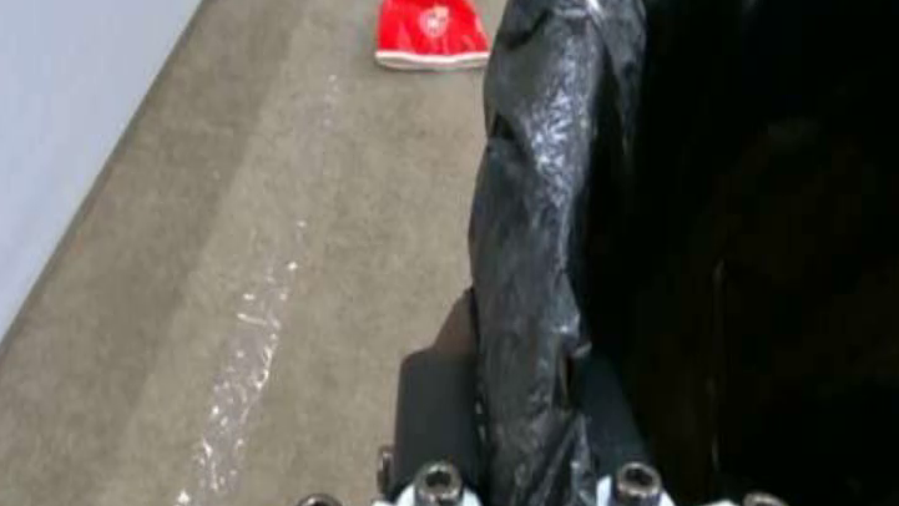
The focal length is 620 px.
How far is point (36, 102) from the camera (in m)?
0.596
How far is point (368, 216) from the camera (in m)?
0.738
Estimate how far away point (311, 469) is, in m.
0.579
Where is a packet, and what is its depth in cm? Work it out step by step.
Pixel: (430, 24)
Edges: (377, 20), (480, 20)
Size in pixels = 480 - 377 = 103 px
Physical size ≈ 15.0 cm
Distance from the camera = focal length · physical size / size in pixels = 620 · 15.0 / 103 = 90.3 cm
